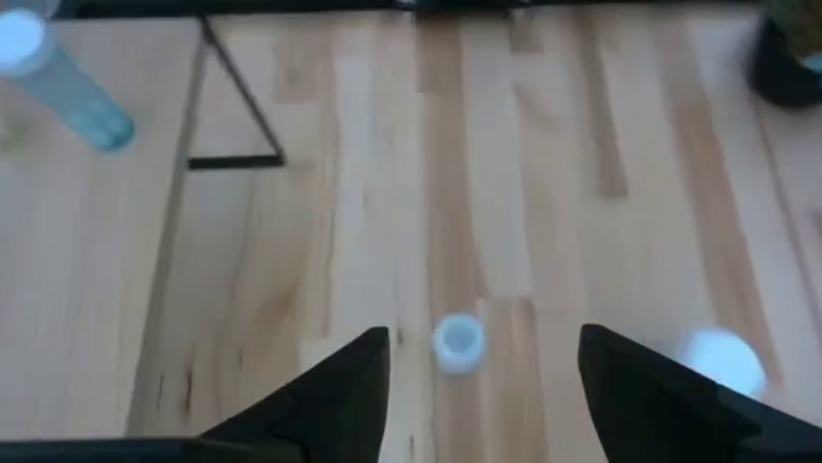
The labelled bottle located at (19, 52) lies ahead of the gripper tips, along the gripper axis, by 102mm.
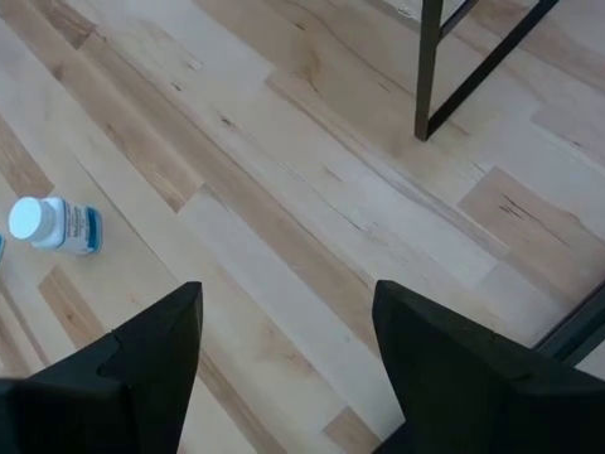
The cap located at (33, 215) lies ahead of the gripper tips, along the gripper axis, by 254mm.
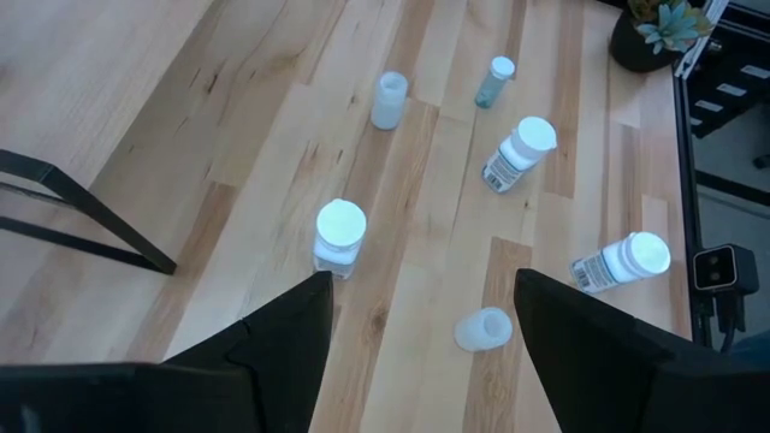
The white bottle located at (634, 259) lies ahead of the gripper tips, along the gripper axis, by 211mm.
